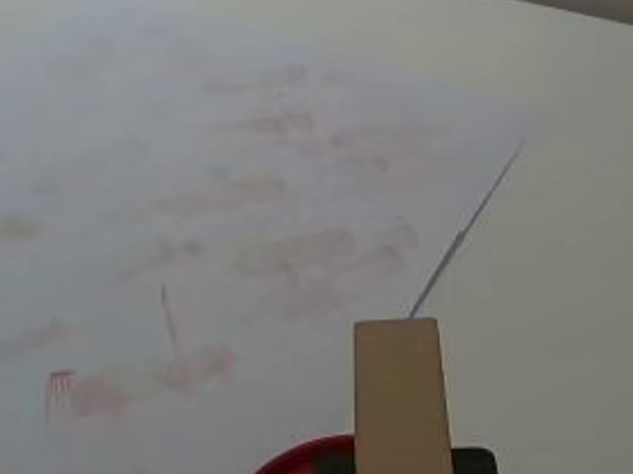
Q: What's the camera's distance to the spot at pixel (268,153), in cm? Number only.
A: 32.5
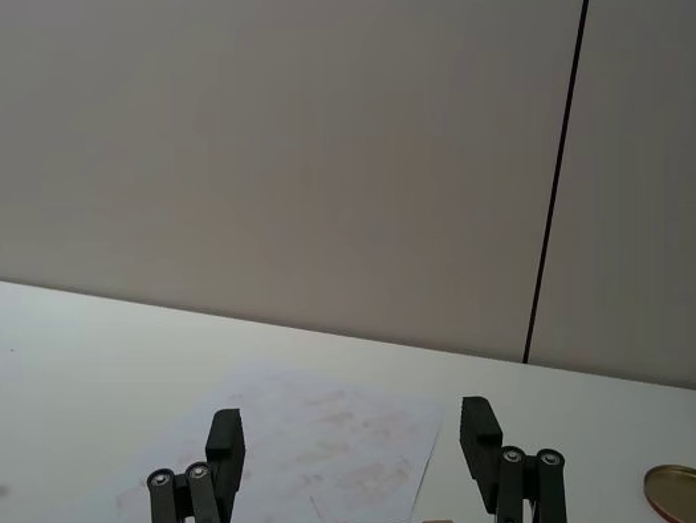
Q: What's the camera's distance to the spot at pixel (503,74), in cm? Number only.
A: 44.0
